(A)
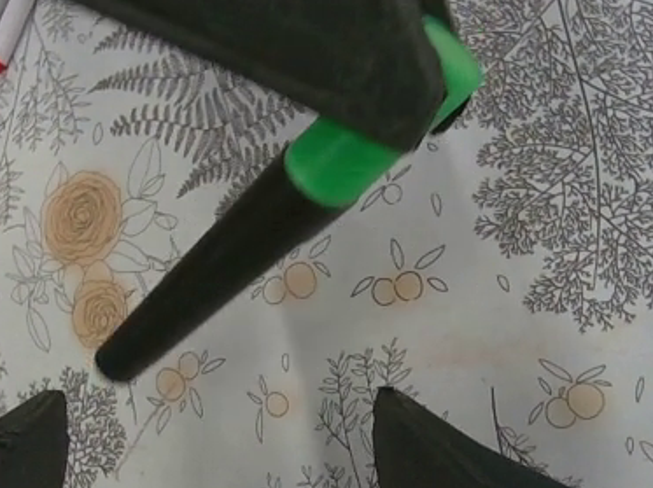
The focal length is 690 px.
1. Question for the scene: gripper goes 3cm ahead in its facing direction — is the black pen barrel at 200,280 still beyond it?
No.
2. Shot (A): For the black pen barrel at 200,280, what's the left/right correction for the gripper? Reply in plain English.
Just about 0.4cm to the left.
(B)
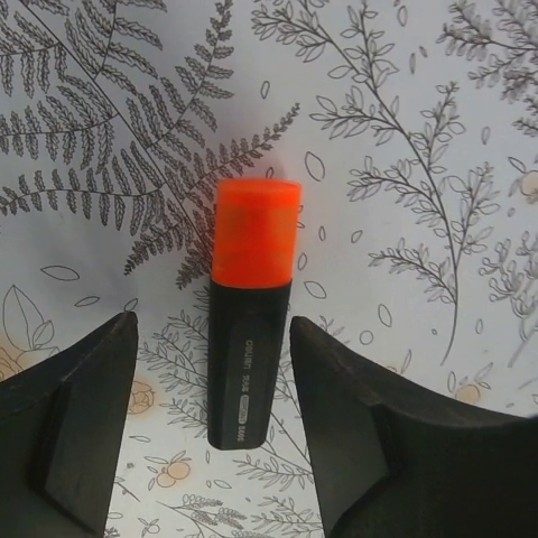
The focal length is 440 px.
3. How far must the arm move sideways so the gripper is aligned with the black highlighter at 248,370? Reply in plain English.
Best guess: 1.3cm to the right.
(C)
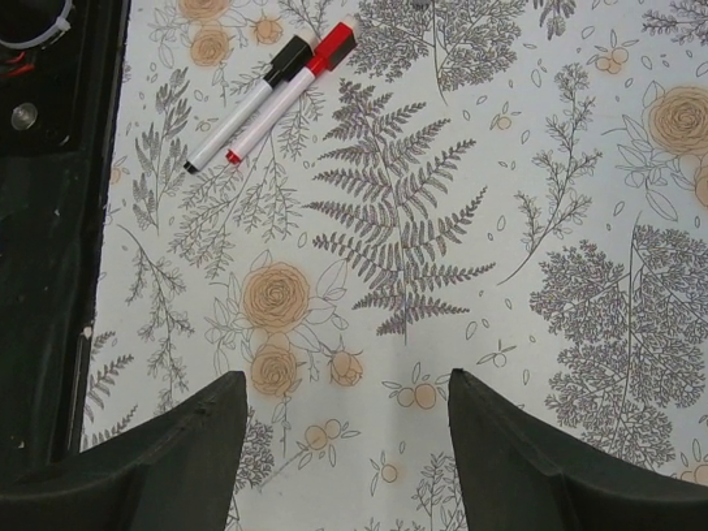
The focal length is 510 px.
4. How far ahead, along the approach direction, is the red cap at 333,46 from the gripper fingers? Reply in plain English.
23.0cm ahead.
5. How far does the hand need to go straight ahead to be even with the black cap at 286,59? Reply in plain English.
Estimated 22.9cm.
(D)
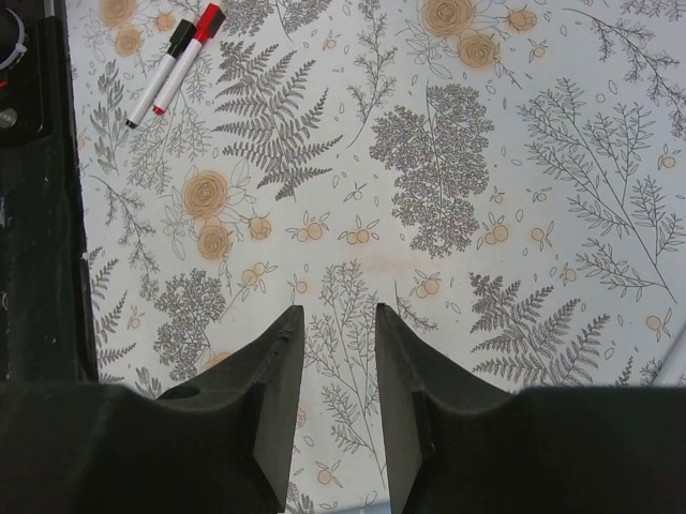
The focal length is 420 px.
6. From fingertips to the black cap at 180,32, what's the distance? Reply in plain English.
About 32.9cm straight-line.
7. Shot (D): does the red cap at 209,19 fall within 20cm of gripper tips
No.
